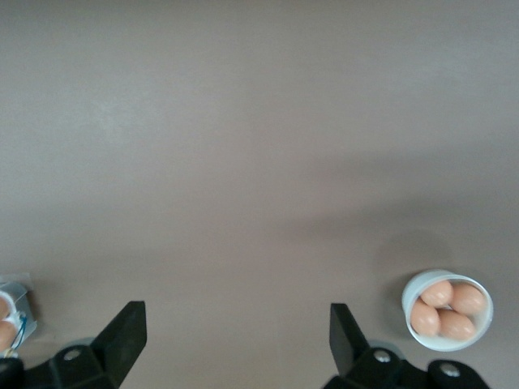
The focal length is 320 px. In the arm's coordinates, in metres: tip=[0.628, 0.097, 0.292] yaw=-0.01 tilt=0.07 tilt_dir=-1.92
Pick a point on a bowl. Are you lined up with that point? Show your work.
Bowl: pixel (448, 310)
Where the gripper would land: (257, 198)
Gap right in the picture ≈ 0.278 m
Gap up in the picture ≈ -0.163 m
Picture right, in the arm's axes = (cos(yaw), sin(yaw)) = (cos(-0.01), sin(-0.01)) = (1.000, -0.010)
Picture up, in the arm's axes = (-sin(yaw), cos(yaw)) = (0.010, 1.000)
Move = gap right · picture right + gap up · picture up = 0.278 · (1.000, -0.010) + (-0.163) · (0.010, 1.000) = (0.276, -0.166) m
Target = tip + move = (0.628, 0.097) + (0.276, -0.166) = (0.904, -0.069) m
Length of the move = √(0.276² + (-0.166)²) = 0.322 m
Lined up (within 0.02 m)? 0.322 ≥ 0.02, so no
